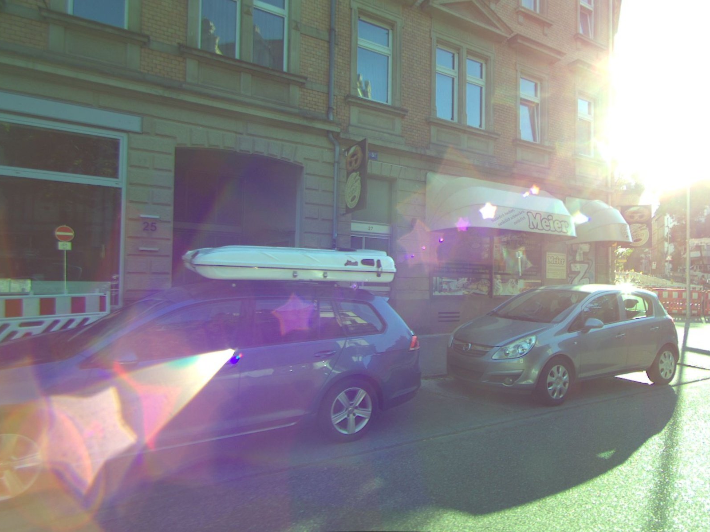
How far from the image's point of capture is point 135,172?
797 cm

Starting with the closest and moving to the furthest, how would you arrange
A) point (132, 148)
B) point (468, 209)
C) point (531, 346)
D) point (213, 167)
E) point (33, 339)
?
1. point (33, 339)
2. point (531, 346)
3. point (132, 148)
4. point (468, 209)
5. point (213, 167)

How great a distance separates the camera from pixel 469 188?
1019 centimetres

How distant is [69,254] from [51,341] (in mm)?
9480

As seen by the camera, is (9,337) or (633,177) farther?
(633,177)

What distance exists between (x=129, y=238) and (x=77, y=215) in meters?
5.43

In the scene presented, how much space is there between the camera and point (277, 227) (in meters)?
11.1

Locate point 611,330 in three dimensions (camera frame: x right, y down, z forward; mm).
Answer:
(3602, 875, 5925)

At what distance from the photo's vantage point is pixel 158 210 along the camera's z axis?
8.13m

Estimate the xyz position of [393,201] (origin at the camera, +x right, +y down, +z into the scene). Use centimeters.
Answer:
(94, -148, 1045)

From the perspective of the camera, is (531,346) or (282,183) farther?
(282,183)

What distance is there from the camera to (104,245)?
8.32 meters

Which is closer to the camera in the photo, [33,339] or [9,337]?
[33,339]

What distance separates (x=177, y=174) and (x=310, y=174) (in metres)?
5.25

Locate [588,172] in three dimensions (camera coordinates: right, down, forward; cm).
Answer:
(767, -296, 1392)

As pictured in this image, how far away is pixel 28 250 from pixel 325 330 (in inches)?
352

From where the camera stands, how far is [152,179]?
26.6ft

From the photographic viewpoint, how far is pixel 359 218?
33.9 feet

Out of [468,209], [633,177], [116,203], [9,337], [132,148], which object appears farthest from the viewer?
[633,177]

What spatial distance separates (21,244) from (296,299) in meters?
10.8

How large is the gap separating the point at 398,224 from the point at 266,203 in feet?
11.9

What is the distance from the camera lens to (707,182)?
5431 centimetres

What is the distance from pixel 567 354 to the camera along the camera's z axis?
5465 mm
